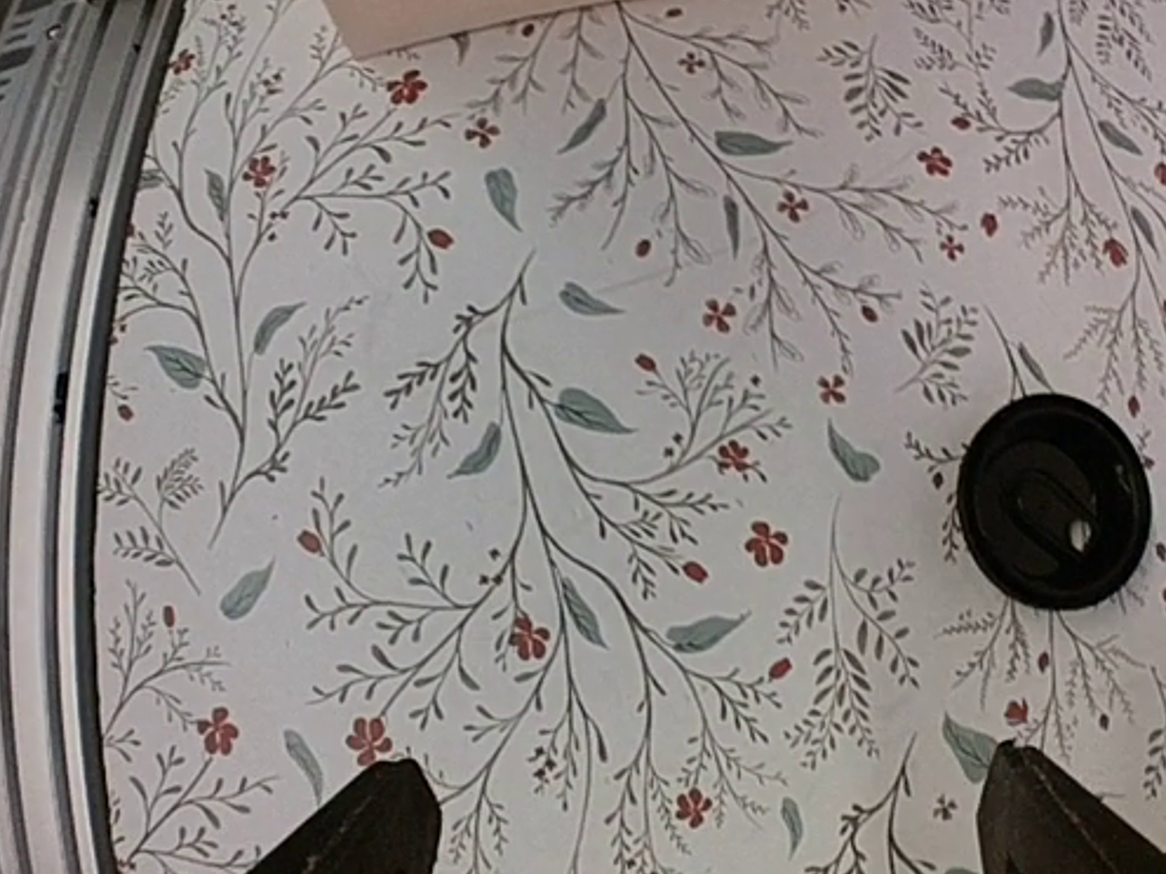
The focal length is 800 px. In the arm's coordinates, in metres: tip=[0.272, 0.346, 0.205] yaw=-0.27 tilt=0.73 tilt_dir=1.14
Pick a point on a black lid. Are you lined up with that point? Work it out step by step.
Black lid: at (1056, 511)
Going straight down, the gripper lands at: (625, 684)
Gap right in the image ≈ 0.179 m
Gap up in the image ≈ 0.060 m
Image right, in the arm's axes = (cos(yaw), sin(yaw)) = (cos(-0.27), sin(-0.27)) = (0.964, -0.267)
Image up, in the arm's axes = (-sin(yaw), cos(yaw)) = (0.267, 0.964)
Move = gap right × image right + gap up × image up = 0.179 × (0.964, -0.267) + 0.060 × (0.267, 0.964) = (0.189, 0.010) m
Goal = tip + move = (0.272, 0.346) + (0.189, 0.010) = (0.461, 0.356) m
Distance to move = √(0.189² + 0.010²) = 0.189 m
Lined up (within 0.02 m)? 0.189 ≥ 0.02, so no
